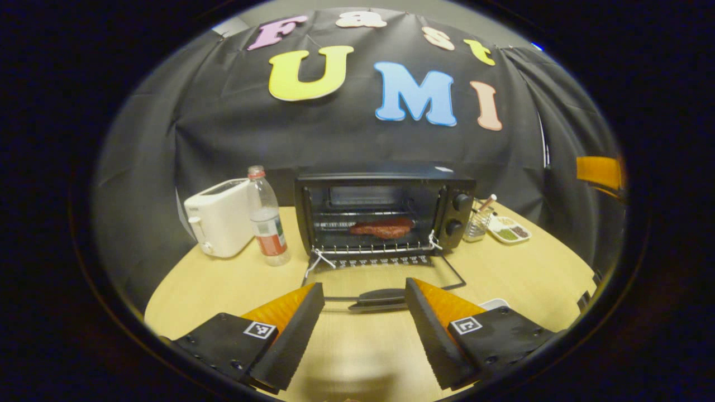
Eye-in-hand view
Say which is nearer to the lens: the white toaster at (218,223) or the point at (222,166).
the white toaster at (218,223)

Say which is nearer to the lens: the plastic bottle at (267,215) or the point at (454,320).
the point at (454,320)

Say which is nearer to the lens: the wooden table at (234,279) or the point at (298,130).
the wooden table at (234,279)

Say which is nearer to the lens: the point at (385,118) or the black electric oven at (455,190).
the black electric oven at (455,190)

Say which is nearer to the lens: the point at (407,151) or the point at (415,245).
the point at (415,245)

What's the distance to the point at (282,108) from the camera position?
about 20.2 inches

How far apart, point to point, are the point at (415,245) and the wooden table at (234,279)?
about 16.3 inches

